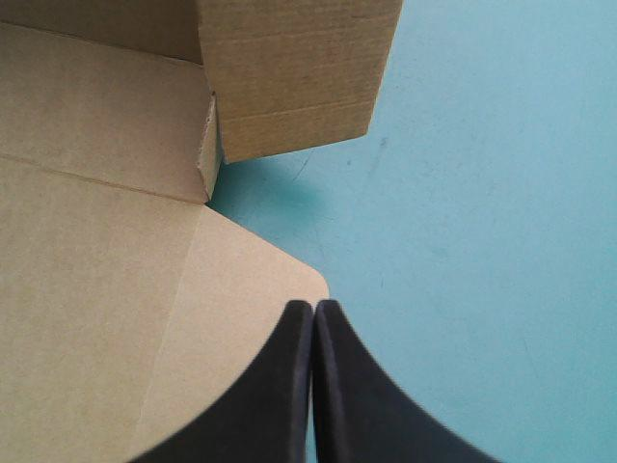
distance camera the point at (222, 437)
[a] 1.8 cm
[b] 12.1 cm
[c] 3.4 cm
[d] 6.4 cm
d
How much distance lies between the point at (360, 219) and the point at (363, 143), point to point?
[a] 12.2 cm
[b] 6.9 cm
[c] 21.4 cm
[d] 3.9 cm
b
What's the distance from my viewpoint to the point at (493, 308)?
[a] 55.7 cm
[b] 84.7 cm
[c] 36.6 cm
c
